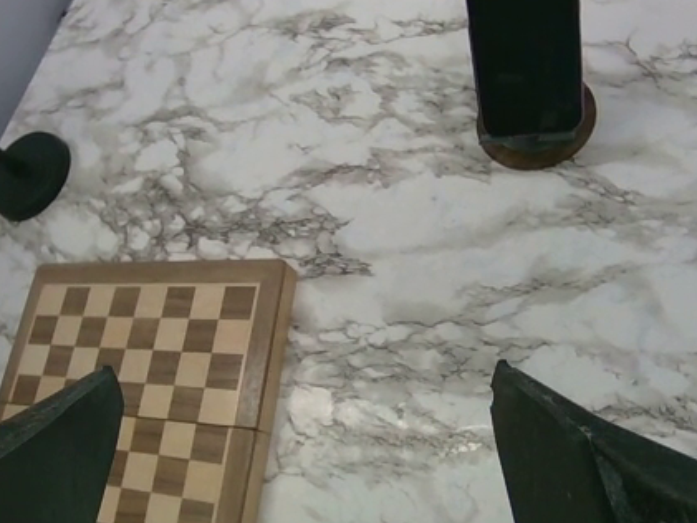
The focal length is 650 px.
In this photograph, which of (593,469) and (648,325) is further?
(648,325)

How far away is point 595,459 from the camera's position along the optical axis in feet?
0.29

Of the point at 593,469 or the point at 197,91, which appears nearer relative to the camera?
the point at 593,469

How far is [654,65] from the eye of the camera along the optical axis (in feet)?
1.72

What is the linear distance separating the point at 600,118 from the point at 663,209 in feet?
0.30

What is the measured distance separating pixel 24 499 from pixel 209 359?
1.457 feet

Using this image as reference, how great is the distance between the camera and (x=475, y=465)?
17.77 inches

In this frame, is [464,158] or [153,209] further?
[153,209]

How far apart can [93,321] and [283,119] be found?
266mm

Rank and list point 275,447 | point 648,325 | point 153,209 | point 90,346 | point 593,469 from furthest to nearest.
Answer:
point 153,209
point 90,346
point 275,447
point 648,325
point 593,469

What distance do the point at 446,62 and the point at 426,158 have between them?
0.10 metres

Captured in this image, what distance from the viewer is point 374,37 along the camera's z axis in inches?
25.31

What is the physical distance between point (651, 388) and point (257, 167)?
1.289ft

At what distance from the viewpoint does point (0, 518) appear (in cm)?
9.2

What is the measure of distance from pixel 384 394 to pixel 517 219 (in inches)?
6.75

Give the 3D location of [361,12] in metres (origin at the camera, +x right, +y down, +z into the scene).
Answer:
(0.013, -0.248, 0.663)

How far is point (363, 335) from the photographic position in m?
0.52

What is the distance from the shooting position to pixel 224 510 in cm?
47.8

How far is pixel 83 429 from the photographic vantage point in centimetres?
12.3

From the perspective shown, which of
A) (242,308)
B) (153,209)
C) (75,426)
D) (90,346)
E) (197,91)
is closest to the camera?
(75,426)

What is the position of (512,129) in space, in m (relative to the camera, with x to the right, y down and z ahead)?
(0.120, -0.096, 0.486)

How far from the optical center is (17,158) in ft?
2.41

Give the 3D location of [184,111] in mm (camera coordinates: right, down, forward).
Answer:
(-176, -160, 701)
